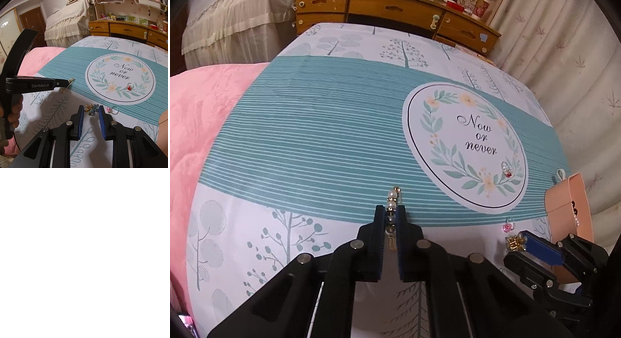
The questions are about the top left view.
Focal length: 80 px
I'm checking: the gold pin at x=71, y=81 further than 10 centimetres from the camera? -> yep
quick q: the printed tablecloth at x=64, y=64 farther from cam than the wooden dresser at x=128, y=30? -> nope
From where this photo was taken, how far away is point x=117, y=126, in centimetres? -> It's roughly 6.7 centimetres from the lens.
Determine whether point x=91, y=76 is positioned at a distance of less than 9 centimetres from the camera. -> nope
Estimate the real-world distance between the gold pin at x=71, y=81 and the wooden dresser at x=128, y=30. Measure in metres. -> roughly 0.977 metres
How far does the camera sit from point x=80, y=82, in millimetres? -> Maybe 209 millimetres.
